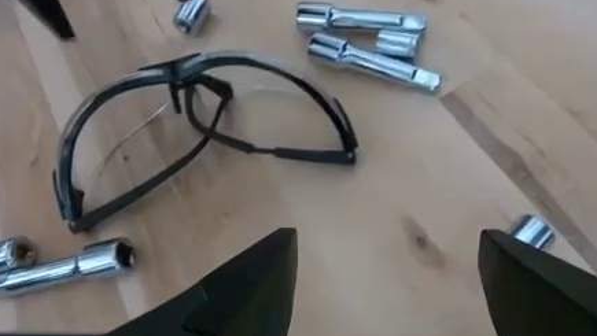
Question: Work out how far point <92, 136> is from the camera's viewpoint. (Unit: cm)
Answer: 25.6

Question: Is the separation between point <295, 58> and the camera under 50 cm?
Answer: yes

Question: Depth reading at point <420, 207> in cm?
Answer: 19.6

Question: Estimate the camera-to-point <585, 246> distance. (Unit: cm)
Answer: 17.2

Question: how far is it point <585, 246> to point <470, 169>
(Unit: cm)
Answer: 5.7

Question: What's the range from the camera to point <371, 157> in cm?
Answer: 21.2

